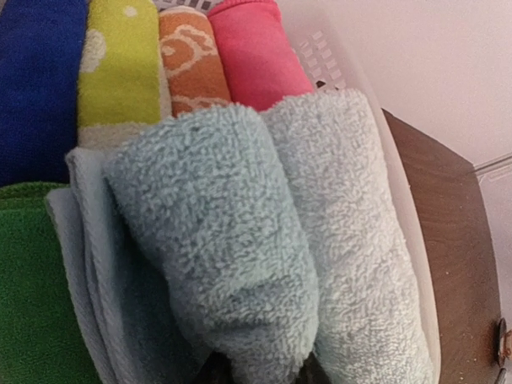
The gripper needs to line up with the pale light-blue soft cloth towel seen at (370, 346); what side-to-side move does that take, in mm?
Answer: right by 41 millimeters
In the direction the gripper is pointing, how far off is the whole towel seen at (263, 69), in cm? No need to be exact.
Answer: 13 centimeters
